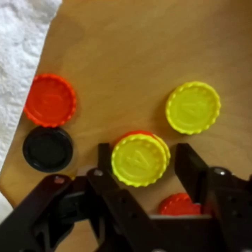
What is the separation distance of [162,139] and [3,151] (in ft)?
0.33

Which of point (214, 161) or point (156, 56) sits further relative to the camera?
point (214, 161)

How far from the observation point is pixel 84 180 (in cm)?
12.4

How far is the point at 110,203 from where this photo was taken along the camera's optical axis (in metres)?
0.09

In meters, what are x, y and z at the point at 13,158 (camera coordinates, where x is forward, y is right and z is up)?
(0.162, -0.074, -0.022)

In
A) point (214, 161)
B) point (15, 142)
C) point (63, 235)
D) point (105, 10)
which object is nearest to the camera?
point (63, 235)

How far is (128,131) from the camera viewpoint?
6.43 inches

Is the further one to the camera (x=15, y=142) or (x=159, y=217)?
(x=15, y=142)

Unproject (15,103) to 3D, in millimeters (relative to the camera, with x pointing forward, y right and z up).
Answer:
(135, -61, 12)

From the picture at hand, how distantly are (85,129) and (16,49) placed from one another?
63 mm

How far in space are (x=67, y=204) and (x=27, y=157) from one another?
0.193ft

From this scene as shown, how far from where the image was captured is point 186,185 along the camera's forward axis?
0.15m

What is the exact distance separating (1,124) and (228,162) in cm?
14.8

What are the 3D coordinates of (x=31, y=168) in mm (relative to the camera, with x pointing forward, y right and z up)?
(166, -63, -29)

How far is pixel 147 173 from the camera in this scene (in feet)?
0.53

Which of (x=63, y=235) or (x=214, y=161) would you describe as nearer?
(x=63, y=235)

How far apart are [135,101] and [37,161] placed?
0.07 m

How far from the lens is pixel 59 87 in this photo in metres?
0.14

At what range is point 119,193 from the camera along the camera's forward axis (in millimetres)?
101

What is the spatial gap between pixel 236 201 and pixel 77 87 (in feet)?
0.32

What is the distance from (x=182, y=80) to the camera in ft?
0.51

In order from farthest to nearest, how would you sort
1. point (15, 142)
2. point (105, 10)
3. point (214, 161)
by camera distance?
point (214, 161) → point (15, 142) → point (105, 10)

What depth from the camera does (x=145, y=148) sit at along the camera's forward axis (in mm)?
156
